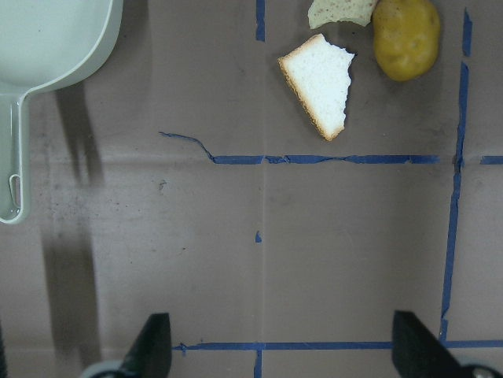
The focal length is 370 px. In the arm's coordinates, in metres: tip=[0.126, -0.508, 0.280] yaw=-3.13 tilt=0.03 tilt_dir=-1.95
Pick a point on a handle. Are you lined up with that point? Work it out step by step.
Handle: at (14, 143)
Going straight down, the gripper lands at: (260, 217)
Error right in the picture: about -0.246 m
Error up in the picture: about 0.092 m
Picture right, in the arm's axes = (cos(yaw), sin(yaw)) = (cos(-3.13), sin(-3.13)) = (-1.000, -0.012)
Picture up, in the arm's axes = (-sin(yaw), cos(yaw)) = (0.012, -1.000)
Move = error right * picture right + error up * picture up = -0.246 * (-1.000, -0.012) + 0.092 * (0.012, -1.000) = (0.247, -0.089) m
New position = tip + move = (0.126, -0.508) + (0.247, -0.089) = (0.373, -0.597) m
Distance to move = sqrt(0.247^2 + (-0.089)^2) = 0.263 m
Lined up (within 0.02 m)? 0.263 >= 0.02, so no
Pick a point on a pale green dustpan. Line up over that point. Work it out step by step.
Pale green dustpan: at (55, 41)
Going straight down, the gripper lands at: (260, 217)
Error right in the picture: about -0.229 m
Error up in the picture: about 0.209 m
Picture right, in the arm's axes = (cos(yaw), sin(yaw)) = (cos(-3.13), sin(-3.13)) = (-1.000, -0.012)
Picture up, in the arm's axes = (-sin(yaw), cos(yaw)) = (0.012, -1.000)
Move = error right * picture right + error up * picture up = -0.229 * (-1.000, -0.012) + 0.209 * (0.012, -1.000) = (0.232, -0.206) m
New position = tip + move = (0.126, -0.508) + (0.232, -0.206) = (0.358, -0.714) m
Distance to move = sqrt(0.232^2 + (-0.206)^2) = 0.310 m
Lined up to begin with (within 0.02 m)? 0.310 >= 0.02, so no
